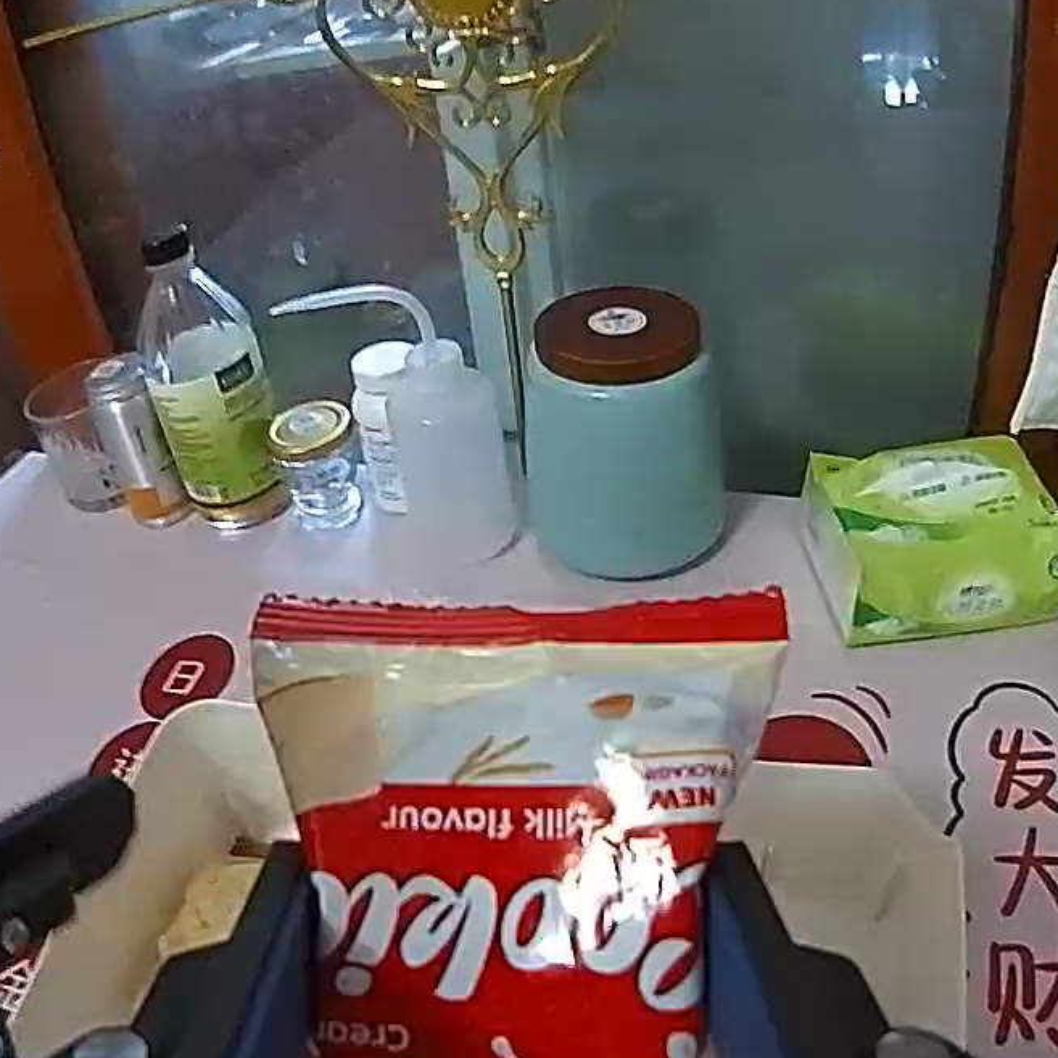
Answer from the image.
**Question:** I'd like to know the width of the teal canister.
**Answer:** about 102 millimeters

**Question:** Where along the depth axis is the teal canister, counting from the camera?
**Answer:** about 476 millimeters

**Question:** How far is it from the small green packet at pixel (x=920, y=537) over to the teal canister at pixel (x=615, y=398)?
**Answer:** about 167 millimeters

